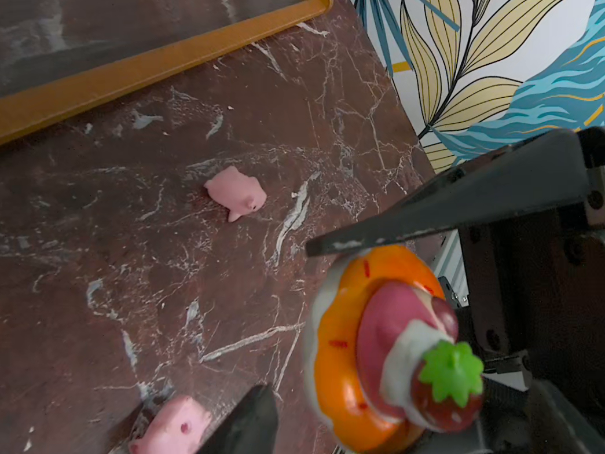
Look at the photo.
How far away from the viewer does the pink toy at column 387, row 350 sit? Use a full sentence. Relative to the camera, the pink toy at column 387, row 350 sits at a depth of 9.5 centimeters.
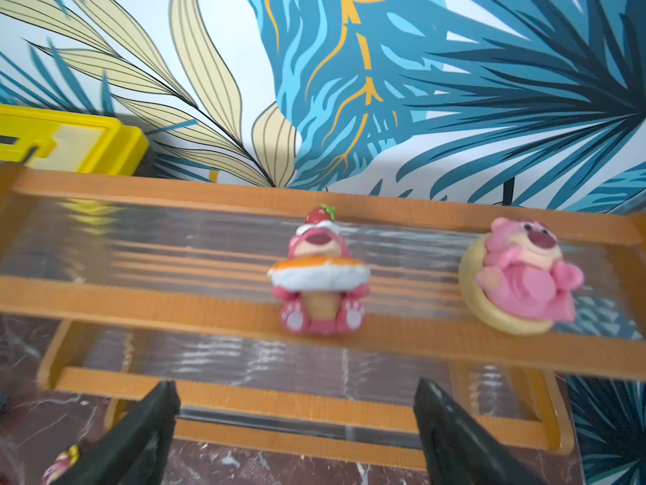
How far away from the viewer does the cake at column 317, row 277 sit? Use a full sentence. Relative to the camera, the cake at column 317, row 277 sits at a depth of 13.3 centimeters.
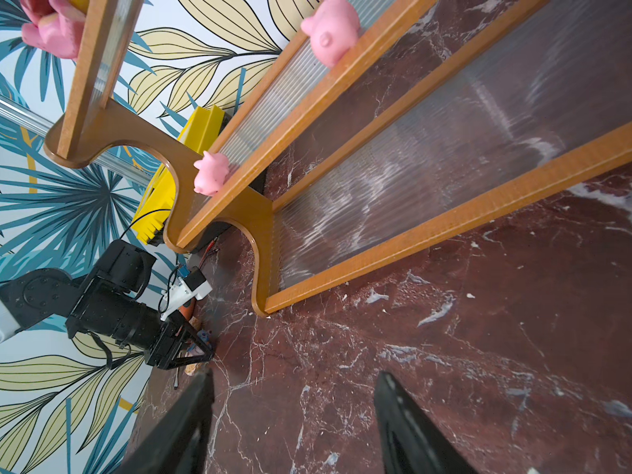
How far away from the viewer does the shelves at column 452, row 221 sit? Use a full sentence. Relative to the camera, the shelves at column 452, row 221 sits at a depth of 23.0 centimeters.
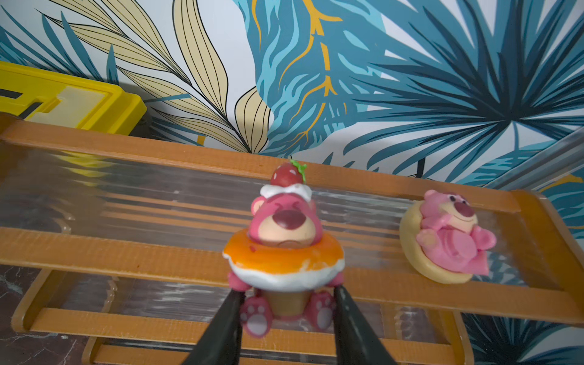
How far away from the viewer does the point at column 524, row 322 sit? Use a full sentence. Relative to the camera, the point at column 524, row 322 sits at a depth of 34.9 centimeters.
